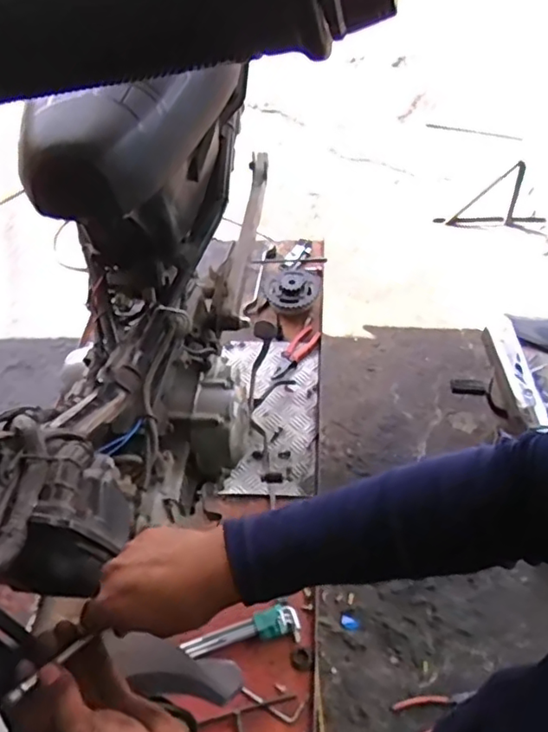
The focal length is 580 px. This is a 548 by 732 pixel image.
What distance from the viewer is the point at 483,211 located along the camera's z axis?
8.050 feet

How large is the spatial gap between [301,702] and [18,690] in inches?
24.93

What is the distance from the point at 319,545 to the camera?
0.42 metres

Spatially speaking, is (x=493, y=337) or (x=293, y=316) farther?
(x=493, y=337)

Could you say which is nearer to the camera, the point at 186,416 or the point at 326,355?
the point at 186,416

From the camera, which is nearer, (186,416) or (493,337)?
(186,416)

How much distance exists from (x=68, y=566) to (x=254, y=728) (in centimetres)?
59.7

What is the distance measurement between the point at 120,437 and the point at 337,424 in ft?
3.65

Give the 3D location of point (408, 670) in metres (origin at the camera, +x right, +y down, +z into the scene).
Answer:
(0.308, 0.694, 1.340)

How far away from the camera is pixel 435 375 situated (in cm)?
179.8

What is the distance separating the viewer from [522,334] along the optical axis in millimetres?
1888

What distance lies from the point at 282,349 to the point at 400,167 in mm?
1659

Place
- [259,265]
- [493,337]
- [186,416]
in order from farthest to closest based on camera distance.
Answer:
[493,337] → [259,265] → [186,416]

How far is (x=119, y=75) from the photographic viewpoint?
5.14 inches

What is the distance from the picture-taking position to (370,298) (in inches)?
81.72

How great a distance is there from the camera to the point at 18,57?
134mm

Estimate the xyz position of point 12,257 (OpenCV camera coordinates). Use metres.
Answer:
(-0.973, -0.406, 2.207)

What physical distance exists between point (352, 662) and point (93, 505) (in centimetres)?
104.2

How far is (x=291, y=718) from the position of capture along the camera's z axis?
0.93 m

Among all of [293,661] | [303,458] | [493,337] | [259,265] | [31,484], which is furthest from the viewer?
[493,337]

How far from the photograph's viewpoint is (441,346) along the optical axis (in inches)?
76.15

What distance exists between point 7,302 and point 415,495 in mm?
2098

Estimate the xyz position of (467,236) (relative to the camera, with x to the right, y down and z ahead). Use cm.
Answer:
(77.3, -51.4, 227.3)
